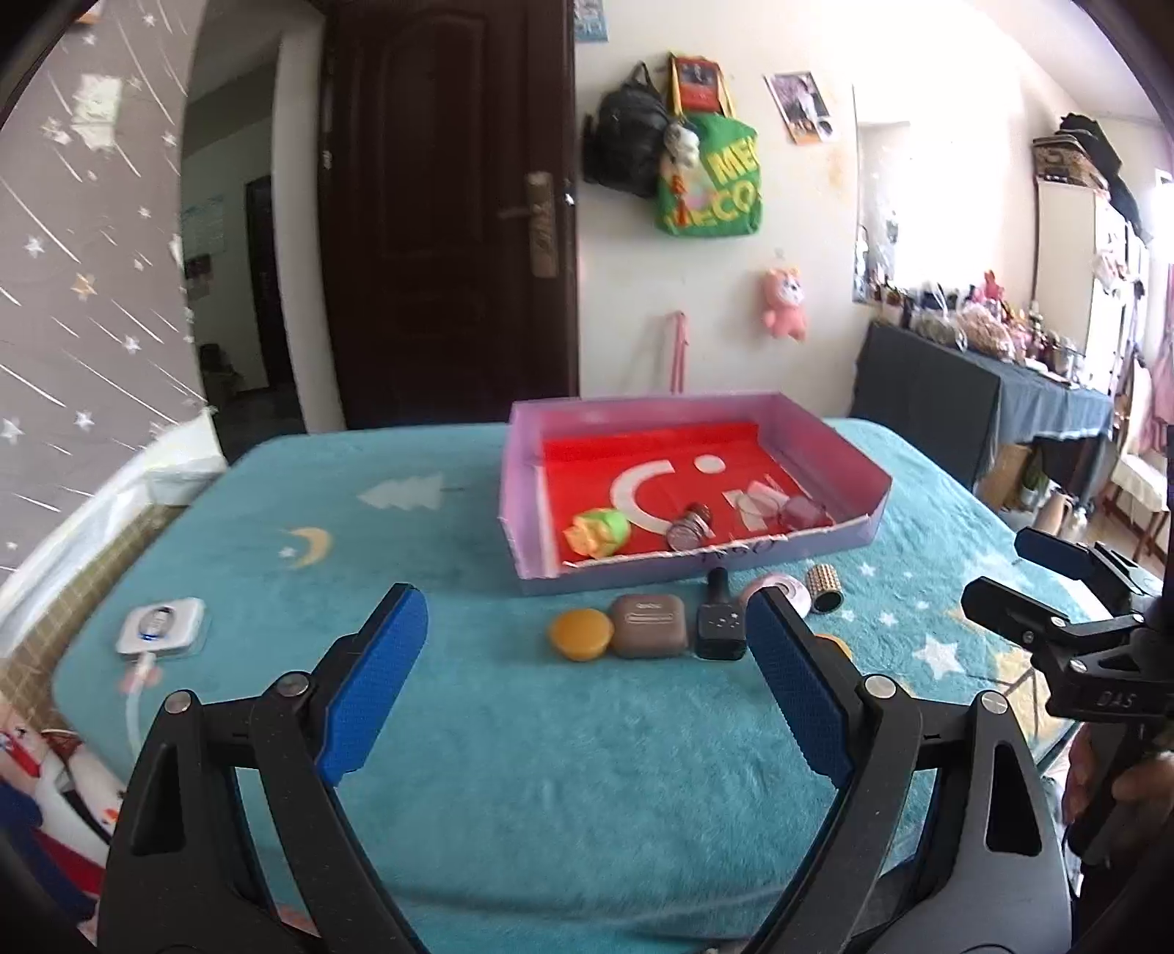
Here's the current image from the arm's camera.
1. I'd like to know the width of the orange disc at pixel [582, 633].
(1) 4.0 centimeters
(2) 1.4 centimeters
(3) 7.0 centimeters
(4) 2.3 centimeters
1
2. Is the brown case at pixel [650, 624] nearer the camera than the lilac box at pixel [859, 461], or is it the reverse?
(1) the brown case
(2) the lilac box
1
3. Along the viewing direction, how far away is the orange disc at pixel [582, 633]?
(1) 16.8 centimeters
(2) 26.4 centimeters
2
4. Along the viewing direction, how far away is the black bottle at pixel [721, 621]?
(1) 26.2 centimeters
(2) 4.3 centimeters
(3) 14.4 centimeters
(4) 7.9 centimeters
1
